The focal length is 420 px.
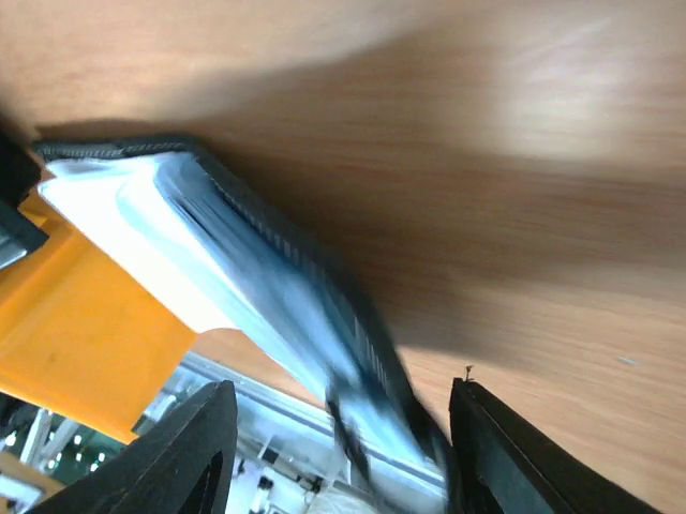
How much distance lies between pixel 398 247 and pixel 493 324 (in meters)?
0.037

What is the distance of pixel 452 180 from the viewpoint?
0.081 m

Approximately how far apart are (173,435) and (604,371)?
0.106 m

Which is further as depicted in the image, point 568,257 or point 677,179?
point 568,257

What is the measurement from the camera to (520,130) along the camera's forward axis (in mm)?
66

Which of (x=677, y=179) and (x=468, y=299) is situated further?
(x=468, y=299)

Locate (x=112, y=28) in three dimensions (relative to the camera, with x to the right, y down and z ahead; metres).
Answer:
(-0.049, -0.048, 0.090)

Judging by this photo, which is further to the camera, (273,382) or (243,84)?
(273,382)

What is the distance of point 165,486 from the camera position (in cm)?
6.2

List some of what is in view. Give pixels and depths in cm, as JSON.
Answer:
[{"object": "blurred holder", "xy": [214, 246], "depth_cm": 9.6}]

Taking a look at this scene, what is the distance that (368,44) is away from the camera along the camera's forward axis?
0.066m

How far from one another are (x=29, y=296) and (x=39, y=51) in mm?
119

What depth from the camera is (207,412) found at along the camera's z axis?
0.079 meters

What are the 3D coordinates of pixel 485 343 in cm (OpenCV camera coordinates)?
(4.4, 2.7, 12.8)

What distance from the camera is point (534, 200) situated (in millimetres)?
76

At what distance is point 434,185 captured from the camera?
0.277 feet

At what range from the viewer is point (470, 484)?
0.276 feet

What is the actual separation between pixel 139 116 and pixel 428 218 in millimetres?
81
